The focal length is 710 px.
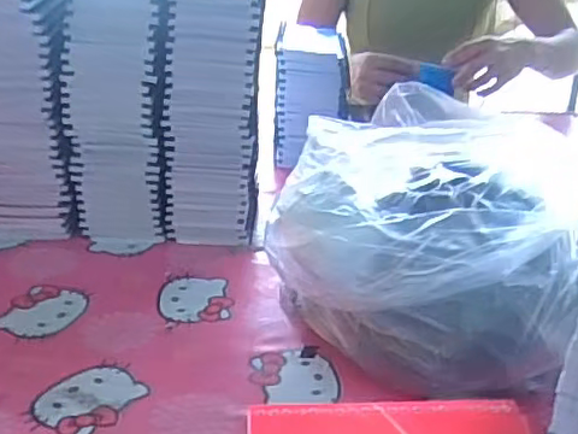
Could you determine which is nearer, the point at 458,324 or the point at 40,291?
the point at 458,324

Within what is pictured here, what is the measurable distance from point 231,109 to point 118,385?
11.77 inches

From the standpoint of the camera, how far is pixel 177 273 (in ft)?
2.504

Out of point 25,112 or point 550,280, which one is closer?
point 550,280

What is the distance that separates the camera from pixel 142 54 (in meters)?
0.720

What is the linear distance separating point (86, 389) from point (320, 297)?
211 millimetres

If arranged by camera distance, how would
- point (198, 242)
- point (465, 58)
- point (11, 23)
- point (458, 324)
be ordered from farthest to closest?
point (465, 58)
point (198, 242)
point (11, 23)
point (458, 324)

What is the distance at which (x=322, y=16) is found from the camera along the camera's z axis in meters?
1.447

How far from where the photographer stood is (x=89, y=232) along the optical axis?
0.815 m

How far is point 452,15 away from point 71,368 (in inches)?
40.09

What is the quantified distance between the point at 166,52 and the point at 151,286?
237 millimetres

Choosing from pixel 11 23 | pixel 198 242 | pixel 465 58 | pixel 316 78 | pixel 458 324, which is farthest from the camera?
pixel 465 58

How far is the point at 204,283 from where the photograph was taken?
745mm

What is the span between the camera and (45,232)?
0.816 metres

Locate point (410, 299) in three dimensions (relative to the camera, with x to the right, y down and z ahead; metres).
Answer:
(0.093, 0.063, 0.545)

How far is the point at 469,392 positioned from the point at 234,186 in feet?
1.162

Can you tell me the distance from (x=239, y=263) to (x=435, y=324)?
295 mm

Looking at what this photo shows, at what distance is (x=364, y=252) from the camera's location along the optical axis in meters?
0.562

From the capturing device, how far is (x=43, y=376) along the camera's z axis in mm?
613

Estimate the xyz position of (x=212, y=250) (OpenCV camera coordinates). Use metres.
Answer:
(-0.086, 0.037, 0.807)

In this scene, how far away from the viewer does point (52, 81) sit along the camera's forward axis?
731 millimetres

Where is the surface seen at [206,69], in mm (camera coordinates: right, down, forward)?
(-84, -150, 731)

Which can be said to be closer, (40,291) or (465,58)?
(40,291)
